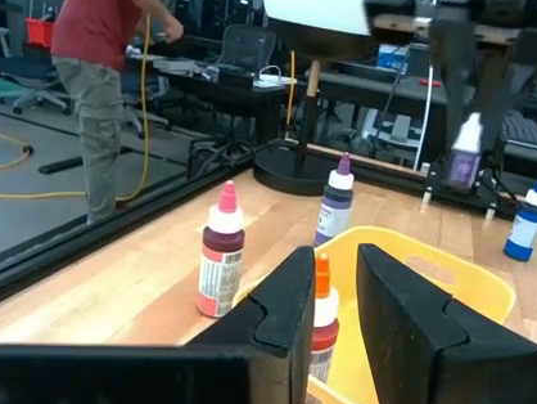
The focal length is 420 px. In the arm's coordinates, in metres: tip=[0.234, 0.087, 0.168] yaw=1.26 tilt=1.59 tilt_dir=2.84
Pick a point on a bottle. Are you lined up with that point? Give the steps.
Bottle: at (469, 149)
Spot straight below the gripper: below the picture
Offset right in the picture ≈ 0.100 m
Offset up in the picture ≈ 0.171 m
Picture right, in the arm's axes = (cos(yaw), sin(yaw)) = (cos(1.26), sin(1.26)) = (0.306, 0.952)
Picture up, in the arm's axes = (-sin(yaw), cos(yaw)) = (-0.952, 0.306)
Move = offset right × picture right + offset up × picture up = 0.100 × (0.306, 0.952) + 0.171 × (-0.952, 0.306) = (-0.132, 0.148) m
New position = tip + move = (0.234, 0.087) + (-0.132, 0.148) = (0.102, 0.235) m
Length of the move = √((-0.132)² + 0.148²) = 0.198 m
Lined up (within 0.02 m)? 0.198 ≥ 0.02, so no
